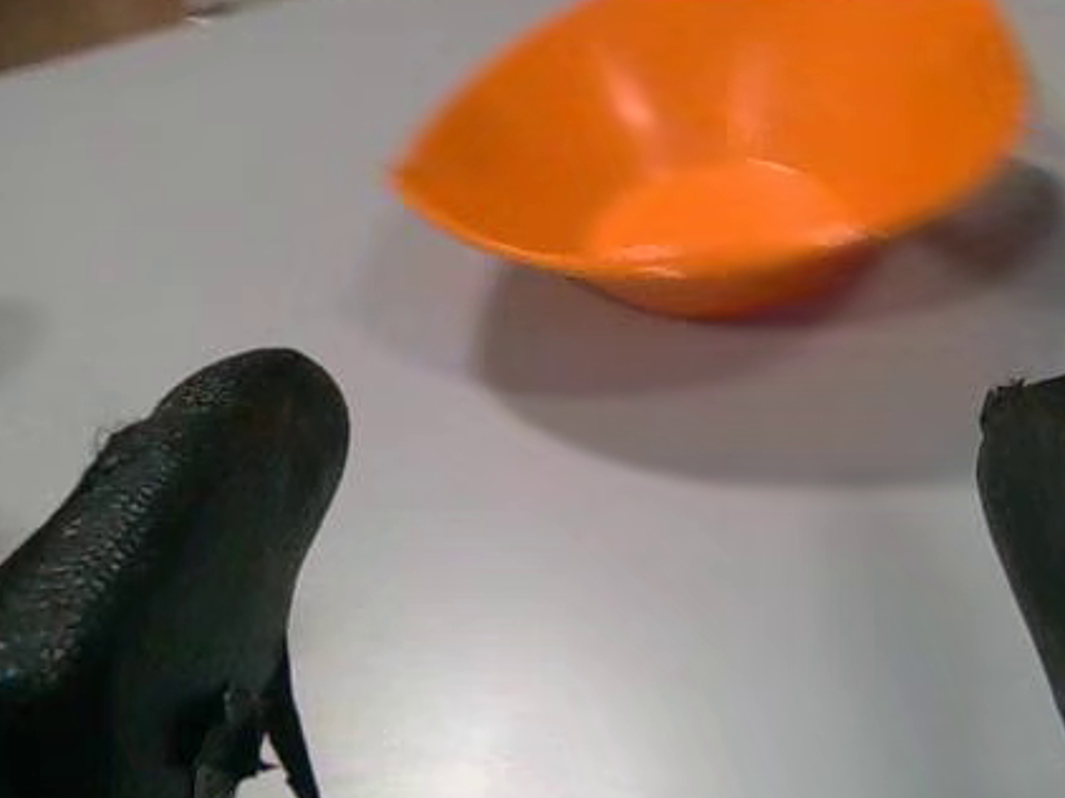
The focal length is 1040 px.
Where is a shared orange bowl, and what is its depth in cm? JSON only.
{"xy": [692, 150], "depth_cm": 37.6}
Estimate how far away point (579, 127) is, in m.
0.371
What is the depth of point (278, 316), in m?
0.361
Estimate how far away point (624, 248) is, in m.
0.349
